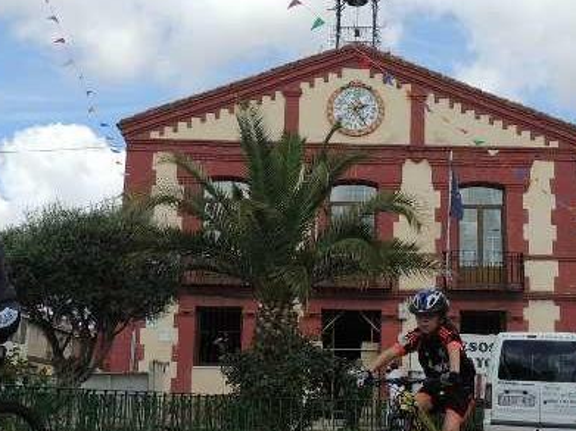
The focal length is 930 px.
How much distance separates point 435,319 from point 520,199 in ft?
69.5

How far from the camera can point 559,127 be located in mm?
26238

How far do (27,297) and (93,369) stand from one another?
68.3 inches

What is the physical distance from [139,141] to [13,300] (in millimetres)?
21806

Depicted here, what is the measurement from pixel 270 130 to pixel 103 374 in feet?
27.1

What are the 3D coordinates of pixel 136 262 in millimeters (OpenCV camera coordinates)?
(-2719, 848, 17054)

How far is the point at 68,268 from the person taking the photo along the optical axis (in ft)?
54.5

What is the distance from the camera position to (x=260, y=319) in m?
15.2

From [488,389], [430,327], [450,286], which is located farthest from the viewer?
[450,286]

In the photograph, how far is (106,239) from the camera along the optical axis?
1694 centimetres

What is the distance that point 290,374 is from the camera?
1404cm

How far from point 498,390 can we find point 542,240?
13257mm

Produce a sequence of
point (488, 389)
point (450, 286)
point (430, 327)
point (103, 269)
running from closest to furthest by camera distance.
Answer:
point (430, 327) → point (488, 389) → point (103, 269) → point (450, 286)

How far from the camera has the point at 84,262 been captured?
54.8ft

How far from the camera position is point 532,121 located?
26304 millimetres

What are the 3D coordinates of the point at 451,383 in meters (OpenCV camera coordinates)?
(0.98, 1.00, 5.46)

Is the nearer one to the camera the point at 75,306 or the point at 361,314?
the point at 75,306

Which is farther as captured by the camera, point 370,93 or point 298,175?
point 370,93

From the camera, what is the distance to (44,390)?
9739 mm

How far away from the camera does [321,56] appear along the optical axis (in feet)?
88.3

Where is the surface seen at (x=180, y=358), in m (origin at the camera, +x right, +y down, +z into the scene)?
(-2.87, 3.85, 25.37)

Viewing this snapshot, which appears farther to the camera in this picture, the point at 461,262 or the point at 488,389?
the point at 461,262

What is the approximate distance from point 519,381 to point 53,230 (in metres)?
8.67
